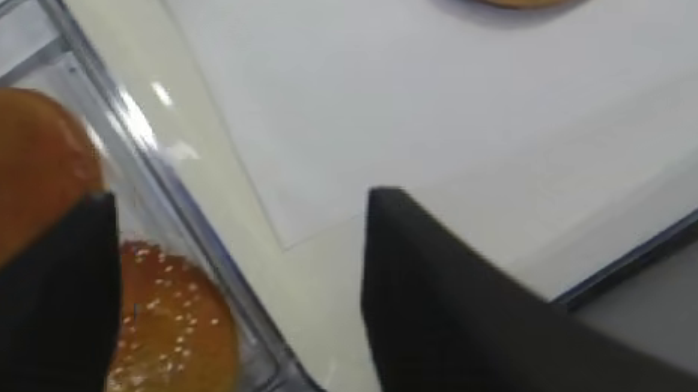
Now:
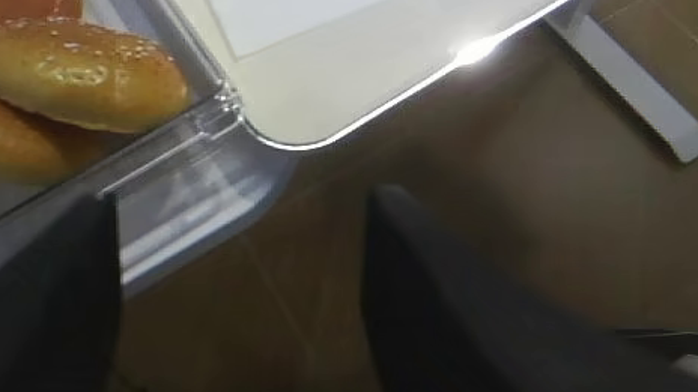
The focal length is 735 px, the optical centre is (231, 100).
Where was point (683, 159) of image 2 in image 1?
out of view
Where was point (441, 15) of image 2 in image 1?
[511, 199]
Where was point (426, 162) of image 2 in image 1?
out of view
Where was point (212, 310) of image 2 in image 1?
hidden
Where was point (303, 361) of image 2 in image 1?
hidden
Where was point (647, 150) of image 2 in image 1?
out of view
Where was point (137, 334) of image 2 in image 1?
hidden
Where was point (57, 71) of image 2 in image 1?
out of view
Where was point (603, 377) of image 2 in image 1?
on the gripper
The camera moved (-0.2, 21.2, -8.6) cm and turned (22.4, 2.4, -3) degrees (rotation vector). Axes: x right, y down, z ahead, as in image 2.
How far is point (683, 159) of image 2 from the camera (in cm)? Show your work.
Same point in image 1: out of view, so can't triangulate
Depth ~ 115.7 cm
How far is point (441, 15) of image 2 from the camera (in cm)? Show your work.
Same point in image 1: (511, 199)
Lens distortion: small
Corrected for the turn = (511, 199) rotated by (-22.4, -2.4, 3) degrees = (500, 538)
Disparity in y = 538 - 15 = 523 px
Pixels from centre = 538 - 100 = 438 px
Depth = (focal length * move down - pixels from centre * move ahead) / disparity = (735 * 21.2 - 438 * (-8.6)) / 523 = (15582 - (-3766.8)) / 523 = 19348.8 / 523 = 37.0 cm
